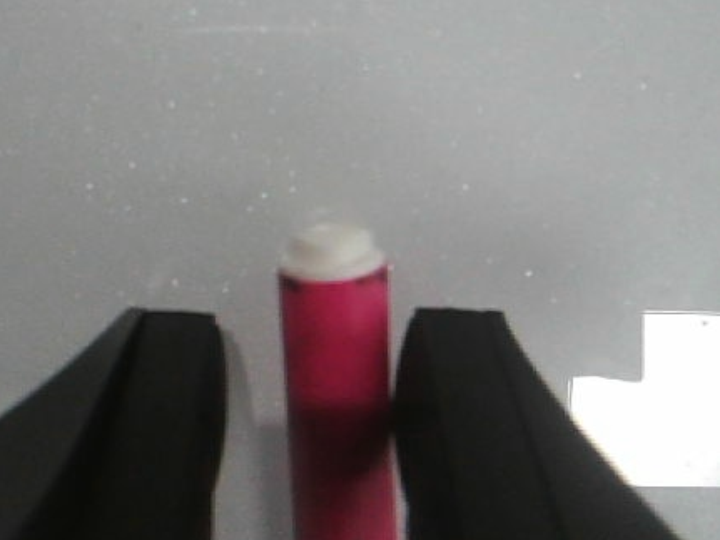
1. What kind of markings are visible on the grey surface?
The grey surface is scattered with small, pale specks.
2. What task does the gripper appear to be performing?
Grasping a slender, stick-like object.
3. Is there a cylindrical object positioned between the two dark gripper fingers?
Yes, there is.
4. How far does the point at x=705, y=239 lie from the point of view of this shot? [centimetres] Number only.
12.6
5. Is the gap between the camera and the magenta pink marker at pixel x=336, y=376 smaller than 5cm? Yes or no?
No
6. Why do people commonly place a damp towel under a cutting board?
A damp towel helps to keep the cutting board from sliding during use.
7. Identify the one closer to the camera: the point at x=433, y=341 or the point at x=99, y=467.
point at x=99, y=467
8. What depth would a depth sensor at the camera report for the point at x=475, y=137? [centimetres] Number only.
12.0
